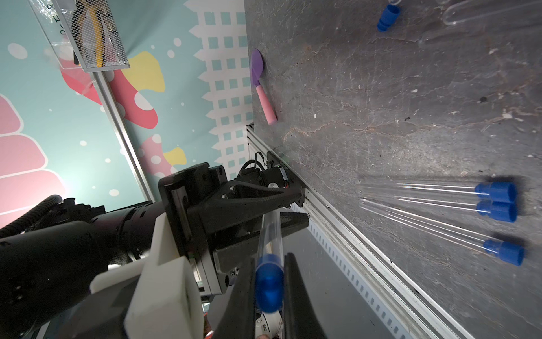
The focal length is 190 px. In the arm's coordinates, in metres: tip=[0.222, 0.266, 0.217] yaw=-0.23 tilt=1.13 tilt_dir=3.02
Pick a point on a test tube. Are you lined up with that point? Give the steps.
Test tube: at (270, 266)
Going straight down, the gripper lands at: (268, 272)
Gap right in the picture: about 0.004 m
Gap up in the picture: about 0.011 m
Picture right, in the arm's axes = (cos(yaw), sin(yaw)) = (cos(-0.23), sin(-0.23)) = (0.974, -0.228)
Picture up, in the arm's axes = (-sin(yaw), cos(yaw)) = (0.228, 0.974)
Move = gap right * picture right + gap up * picture up = 0.004 * (0.974, -0.228) + 0.011 * (0.228, 0.974) = (0.006, 0.010) m
New position = tip + move = (0.222, 0.266) + (0.006, 0.010) = (0.228, 0.276) m
Length of the move = sqrt(0.006^2 + 0.010^2) = 0.012 m
Lined up (within 0.02 m)? 0.012 < 0.02, so yes
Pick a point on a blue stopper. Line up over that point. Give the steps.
Blue stopper: at (392, 11)
Going straight down, the gripper lands at: (268, 272)
Gap right in the picture: about -0.122 m (as if seen from straight overhead; perspective puts the point's pixel right of the landing spot)
Gap up in the picture: about 0.114 m
Picture right, in the arm's axes = (cos(yaw), sin(yaw)) = (cos(-0.23), sin(-0.23)) = (0.974, -0.228)
Picture up, in the arm's axes = (-sin(yaw), cos(yaw)) = (0.228, 0.974)
Move = gap right * picture right + gap up * picture up = -0.122 * (0.974, -0.228) + 0.114 * (0.228, 0.974) = (-0.093, 0.139) m
New position = tip + move = (0.222, 0.266) + (-0.093, 0.139) = (0.129, 0.405) m
Length of the move = sqrt((-0.093)^2 + 0.139^2) = 0.167 m
Lined up before moving (within 0.02 m)? 0.167 >= 0.02, so no
